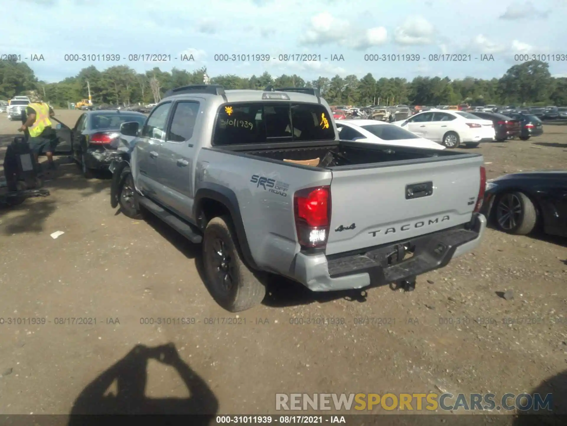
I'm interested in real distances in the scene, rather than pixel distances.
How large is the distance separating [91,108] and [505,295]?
1887 inches

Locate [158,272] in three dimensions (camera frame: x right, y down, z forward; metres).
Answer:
(-1.45, 0.70, 5.13)

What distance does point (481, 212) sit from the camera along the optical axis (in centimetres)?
674

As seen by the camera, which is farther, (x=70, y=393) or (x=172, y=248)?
(x=172, y=248)

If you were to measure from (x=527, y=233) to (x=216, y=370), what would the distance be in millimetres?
4866

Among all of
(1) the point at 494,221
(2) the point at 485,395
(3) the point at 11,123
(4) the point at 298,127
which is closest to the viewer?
(2) the point at 485,395

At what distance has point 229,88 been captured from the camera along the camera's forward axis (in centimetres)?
524

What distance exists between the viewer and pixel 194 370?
3.39m

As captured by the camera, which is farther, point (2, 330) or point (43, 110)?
point (43, 110)

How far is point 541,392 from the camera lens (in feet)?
10.2

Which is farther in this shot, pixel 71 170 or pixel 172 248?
pixel 71 170

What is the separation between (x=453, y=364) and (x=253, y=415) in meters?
1.59

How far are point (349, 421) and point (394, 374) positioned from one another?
58cm

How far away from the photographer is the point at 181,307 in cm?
436

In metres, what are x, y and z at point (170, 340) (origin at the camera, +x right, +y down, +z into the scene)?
(-0.97, 1.09, 3.78)

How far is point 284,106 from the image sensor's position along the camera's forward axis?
201 inches

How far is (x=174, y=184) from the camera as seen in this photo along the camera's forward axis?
201 inches

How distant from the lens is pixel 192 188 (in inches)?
182

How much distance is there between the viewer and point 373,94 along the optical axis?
73938 millimetres

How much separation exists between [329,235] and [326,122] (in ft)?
8.88

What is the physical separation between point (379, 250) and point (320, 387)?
1.12 metres

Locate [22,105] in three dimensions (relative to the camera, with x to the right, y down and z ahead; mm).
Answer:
(-24162, -9946, 40781)

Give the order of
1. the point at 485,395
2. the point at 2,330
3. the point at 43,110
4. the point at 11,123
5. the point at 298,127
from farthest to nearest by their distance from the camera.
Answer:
1. the point at 11,123
2. the point at 43,110
3. the point at 298,127
4. the point at 2,330
5. the point at 485,395
